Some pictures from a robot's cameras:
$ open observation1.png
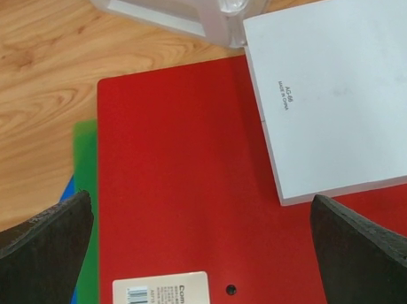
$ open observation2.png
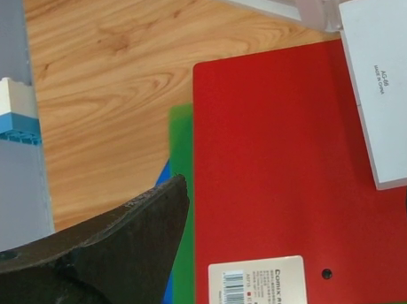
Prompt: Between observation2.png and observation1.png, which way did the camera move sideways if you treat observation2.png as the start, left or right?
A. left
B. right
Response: B

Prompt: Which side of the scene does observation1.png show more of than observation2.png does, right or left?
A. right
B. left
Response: A

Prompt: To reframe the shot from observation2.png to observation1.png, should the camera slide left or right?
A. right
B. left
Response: A

